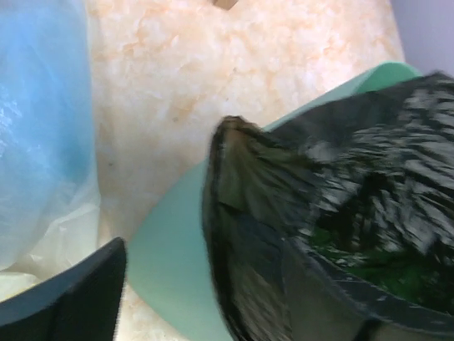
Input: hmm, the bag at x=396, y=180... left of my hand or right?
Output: For the bag at x=396, y=180, it's right.
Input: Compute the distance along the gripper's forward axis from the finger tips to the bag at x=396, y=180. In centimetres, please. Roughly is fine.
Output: 4 cm.
